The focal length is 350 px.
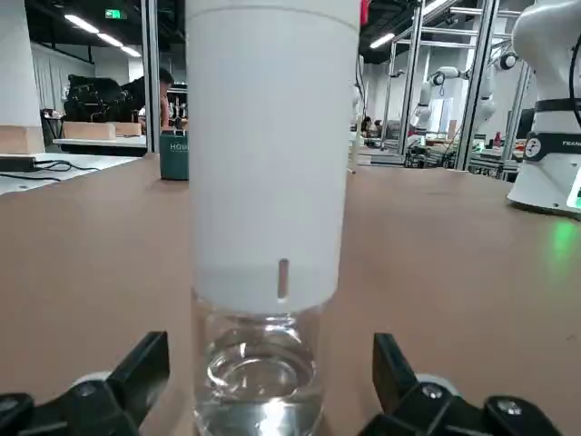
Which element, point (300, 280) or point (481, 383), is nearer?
point (300, 280)

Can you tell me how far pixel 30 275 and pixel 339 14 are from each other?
32.9 cm

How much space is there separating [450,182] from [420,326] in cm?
90.9

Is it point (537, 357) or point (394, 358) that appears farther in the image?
point (537, 357)

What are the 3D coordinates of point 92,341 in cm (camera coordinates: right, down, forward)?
(-12.6, 7.5, 22.0)

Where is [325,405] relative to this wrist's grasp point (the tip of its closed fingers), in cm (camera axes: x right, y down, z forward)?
(2.6, 4.4, 2.6)

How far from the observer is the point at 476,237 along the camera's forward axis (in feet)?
1.64

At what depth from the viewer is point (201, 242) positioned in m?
0.13

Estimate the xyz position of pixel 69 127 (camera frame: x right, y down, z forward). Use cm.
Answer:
(-131.3, -56.3, 205.9)

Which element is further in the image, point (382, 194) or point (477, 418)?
point (382, 194)

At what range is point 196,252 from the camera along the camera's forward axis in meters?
0.14

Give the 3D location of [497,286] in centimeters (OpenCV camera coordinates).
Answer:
(19.9, 6.2, 34.0)

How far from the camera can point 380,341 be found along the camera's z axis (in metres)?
0.13

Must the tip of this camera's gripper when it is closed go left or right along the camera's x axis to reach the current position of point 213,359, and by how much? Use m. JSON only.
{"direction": "left", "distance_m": 0.024}

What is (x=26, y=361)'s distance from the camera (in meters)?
0.20

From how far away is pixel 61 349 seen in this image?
211mm

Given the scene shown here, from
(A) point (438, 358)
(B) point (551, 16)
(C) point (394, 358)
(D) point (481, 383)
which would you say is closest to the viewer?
(C) point (394, 358)

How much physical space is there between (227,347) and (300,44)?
0.367 ft

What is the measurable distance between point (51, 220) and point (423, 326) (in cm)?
46.9

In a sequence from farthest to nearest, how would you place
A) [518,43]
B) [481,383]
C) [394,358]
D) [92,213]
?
[518,43] → [92,213] → [481,383] → [394,358]

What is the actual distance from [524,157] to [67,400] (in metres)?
0.84

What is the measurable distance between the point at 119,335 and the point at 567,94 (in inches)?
31.46

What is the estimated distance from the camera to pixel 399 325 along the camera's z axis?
0.26 metres

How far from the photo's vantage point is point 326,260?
136mm

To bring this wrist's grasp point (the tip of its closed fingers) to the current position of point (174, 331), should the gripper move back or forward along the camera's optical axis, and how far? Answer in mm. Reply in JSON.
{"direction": "forward", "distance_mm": 80}

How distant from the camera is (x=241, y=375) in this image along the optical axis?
0.458 feet

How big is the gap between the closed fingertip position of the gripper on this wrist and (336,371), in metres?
0.07
